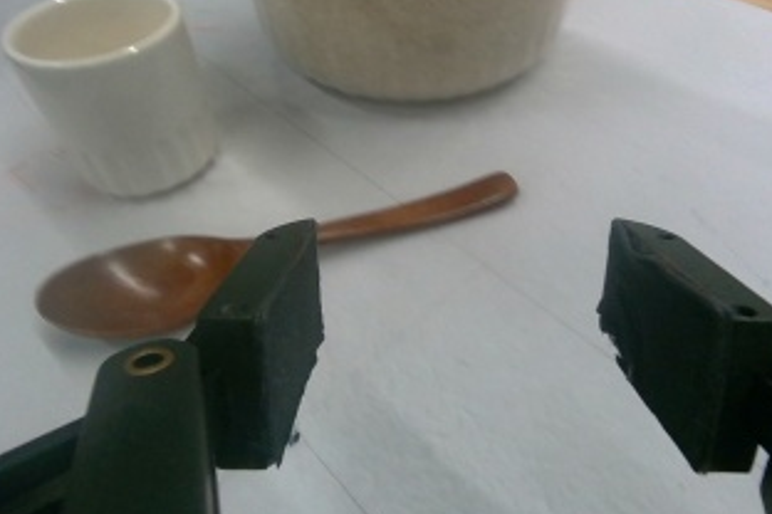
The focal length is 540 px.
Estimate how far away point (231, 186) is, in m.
0.242
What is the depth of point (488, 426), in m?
0.170
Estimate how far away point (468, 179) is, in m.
0.245
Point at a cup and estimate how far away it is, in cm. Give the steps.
Position in the image: (120, 127)
Edges: (46, 114), (196, 64)
Size in the image = √((196 − 46)² + (114 − 64)²) = 158 px
True size ≈ 5.8 cm
Depth = focal length × true size ÷ size in the image = 540 × 5.8 ÷ 158 = 19.8 cm
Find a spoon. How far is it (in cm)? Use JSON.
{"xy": [132, 292], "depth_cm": 18.8}
